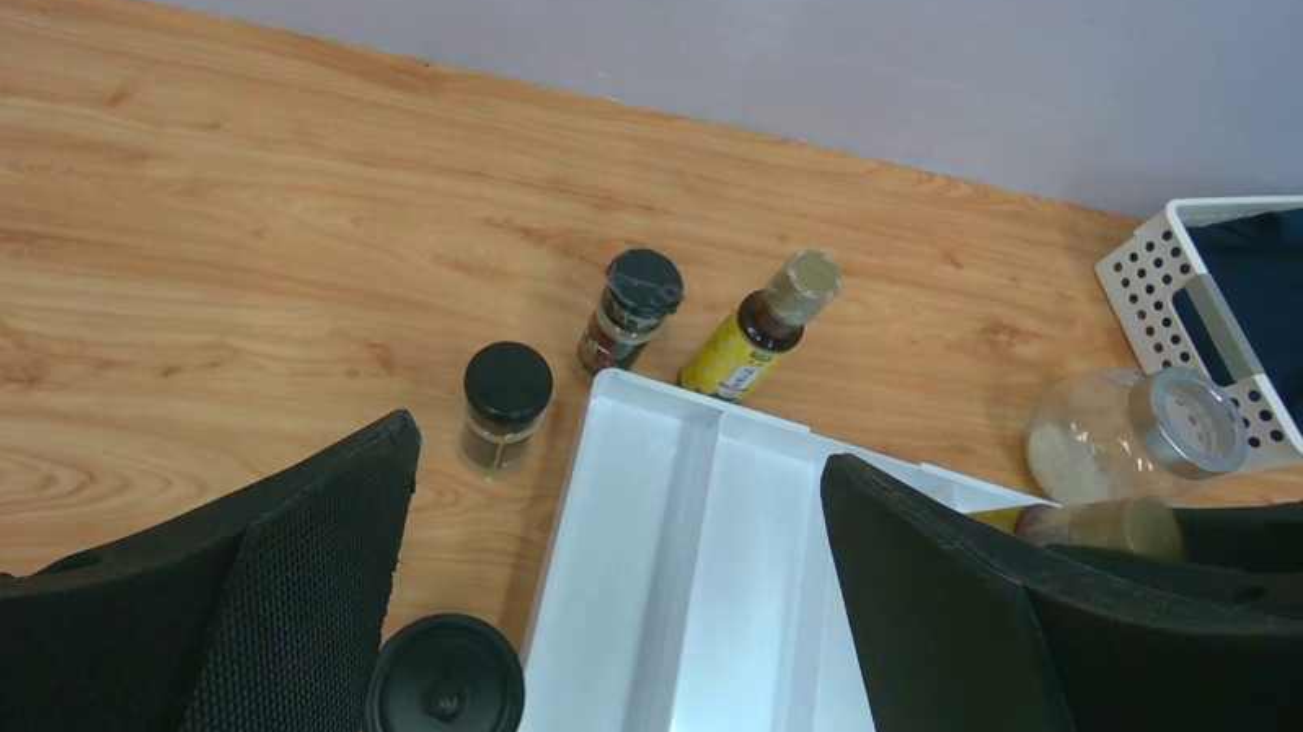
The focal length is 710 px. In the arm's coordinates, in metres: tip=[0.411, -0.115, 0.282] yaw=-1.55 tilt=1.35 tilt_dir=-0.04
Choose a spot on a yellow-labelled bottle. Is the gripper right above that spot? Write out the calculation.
Yellow-labelled bottle: at (757, 335)
Spot straight below the gripper: (509, 625)
Error right in the image ≈ 0.106 m
Error up in the image ≈ 0.134 m
Image right, in the arm's axes = (cos(yaw), sin(yaw)) = (cos(-1.55), sin(-1.55)) = (0.021, -1.000)
Image up, in the arm's axes = (-sin(yaw), cos(yaw)) = (1.000, 0.021)
Move = error right × image right + error up × image up = 0.106 × (0.021, -1.000) + 0.134 × (1.000, 0.021) = (0.136, -0.103) m
Target = tip + move = (0.411, -0.115) + (0.136, -0.103) = (0.547, -0.218) m
Distance to move = √(0.136² + (-0.103)²) = 0.171 m
Lined up (within 0.02 m)? 0.171 ≥ 0.02, so no
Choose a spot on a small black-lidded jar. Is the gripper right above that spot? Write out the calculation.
Small black-lidded jar: at (643, 294)
Spot straight below the gripper: (509, 625)
Error right in the image ≈ 0.045 m
Error up in the image ≈ 0.148 m
Image right, in the arm's axes = (cos(yaw), sin(yaw)) = (cos(-1.55), sin(-1.55)) = (0.021, -1.000)
Image up, in the arm's axes = (-sin(yaw), cos(yaw)) = (1.000, 0.021)
Move = error right × image right + error up × image up = 0.045 × (0.021, -1.000) + 0.148 × (1.000, 0.021) = (0.149, -0.042) m
Target = tip + move = (0.411, -0.115) + (0.149, -0.042) = (0.560, -0.157) m
Distance to move = √(0.149² + (-0.042)²) = 0.155 m
Lined up (within 0.02 m)? 0.155 ≥ 0.02, so no
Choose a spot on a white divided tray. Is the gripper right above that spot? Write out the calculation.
White divided tray: at (690, 656)
Spot straight below the gripper: (509, 625)
Error right in the image ≈ 0.103 m
Error up in the image ≈ -0.012 m
Image right, in the arm's axes = (cos(yaw), sin(yaw)) = (cos(-1.55), sin(-1.55)) = (0.021, -1.000)
Image up, in the arm's axes = (-sin(yaw), cos(yaw)) = (1.000, 0.021)
Move = error right × image right + error up × image up = 0.103 × (0.021, -1.000) + (-0.012) × (1.000, 0.021) = (-0.010, -0.103) m
Target = tip + move = (0.411, -0.115) + (-0.010, -0.103) = (0.401, -0.218) m
Distance to move = √((-0.010)² + (-0.103)²) = 0.103 m
Lined up (within 0.02 m)? 0.103 ≥ 0.02, so no
